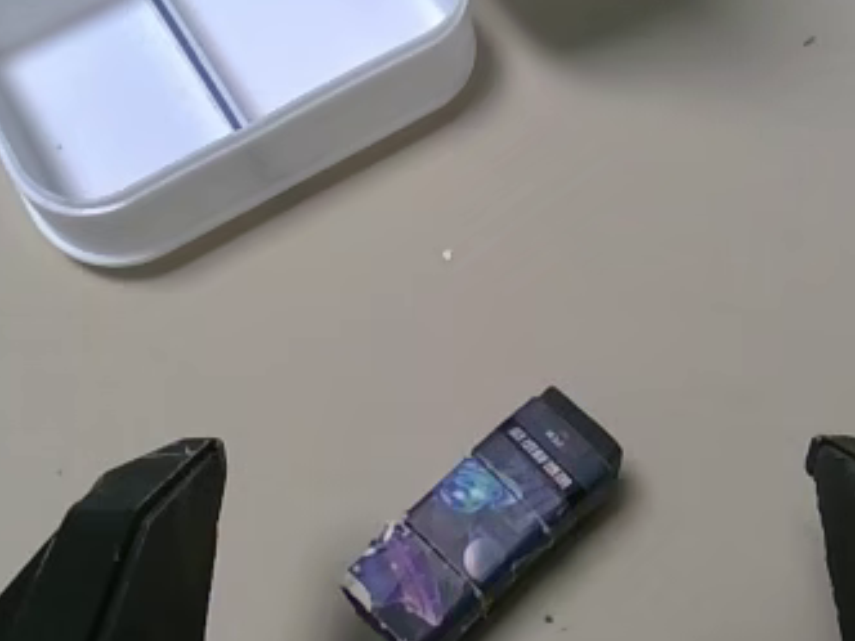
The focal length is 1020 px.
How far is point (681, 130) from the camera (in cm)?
17.7
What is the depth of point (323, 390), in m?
0.165
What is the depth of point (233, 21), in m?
0.192
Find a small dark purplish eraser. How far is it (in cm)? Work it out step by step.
Position in the image: (444, 565)
Edges: (379, 631), (590, 420)
Span in pixels = sqrt((590 - 379)**2 + (631 - 420)**2) = 298 px
Actual span ~ 4.2 cm
Distance = focal length * actual span / span in pixels = 1020 * 4.2 / 298 = 14.4 cm
